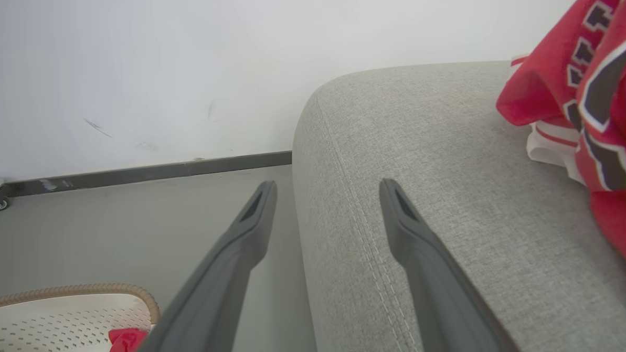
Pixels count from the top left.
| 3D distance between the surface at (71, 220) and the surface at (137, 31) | 51 cm |
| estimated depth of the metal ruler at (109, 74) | not in frame |
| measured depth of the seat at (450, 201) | 19 cm |
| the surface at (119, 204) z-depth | 70 cm |
